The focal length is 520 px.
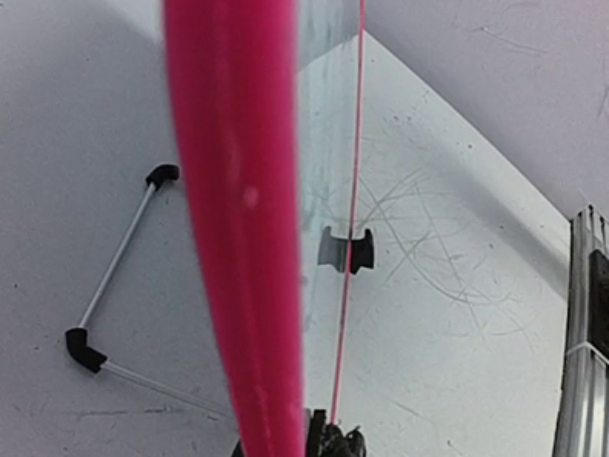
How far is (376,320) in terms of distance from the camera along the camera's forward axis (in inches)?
14.89

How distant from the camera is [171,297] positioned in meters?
0.304

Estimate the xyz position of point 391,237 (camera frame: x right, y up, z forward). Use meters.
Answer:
(0.075, -0.008, 0.448)

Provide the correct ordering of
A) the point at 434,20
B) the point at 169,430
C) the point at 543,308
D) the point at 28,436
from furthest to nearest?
1. the point at 434,20
2. the point at 543,308
3. the point at 169,430
4. the point at 28,436

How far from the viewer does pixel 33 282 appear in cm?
26.0

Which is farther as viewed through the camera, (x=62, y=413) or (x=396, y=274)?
(x=396, y=274)

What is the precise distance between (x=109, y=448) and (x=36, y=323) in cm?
7.5

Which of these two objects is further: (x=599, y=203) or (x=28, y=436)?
(x=599, y=203)

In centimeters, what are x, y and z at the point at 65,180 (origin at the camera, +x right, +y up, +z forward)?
(-15.2, 2.8, 30.9)

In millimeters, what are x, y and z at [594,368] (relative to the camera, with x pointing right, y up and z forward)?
(303, -153, 483)

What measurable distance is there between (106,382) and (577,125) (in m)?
0.680

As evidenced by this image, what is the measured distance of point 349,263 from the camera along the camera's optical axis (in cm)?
39.8

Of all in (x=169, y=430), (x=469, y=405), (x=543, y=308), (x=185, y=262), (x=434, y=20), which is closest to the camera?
(x=169, y=430)

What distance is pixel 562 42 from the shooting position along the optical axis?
622 mm

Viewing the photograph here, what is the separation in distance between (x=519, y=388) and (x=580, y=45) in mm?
468

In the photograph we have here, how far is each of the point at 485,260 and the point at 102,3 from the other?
1.482 feet

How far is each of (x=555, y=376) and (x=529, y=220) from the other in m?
0.231

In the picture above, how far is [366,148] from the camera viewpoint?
1.685ft

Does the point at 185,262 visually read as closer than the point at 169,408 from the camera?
No

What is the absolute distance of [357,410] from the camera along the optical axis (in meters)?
0.323

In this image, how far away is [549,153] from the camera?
0.705 metres

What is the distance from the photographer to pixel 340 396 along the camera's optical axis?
1.058 ft

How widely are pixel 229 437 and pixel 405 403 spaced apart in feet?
0.436
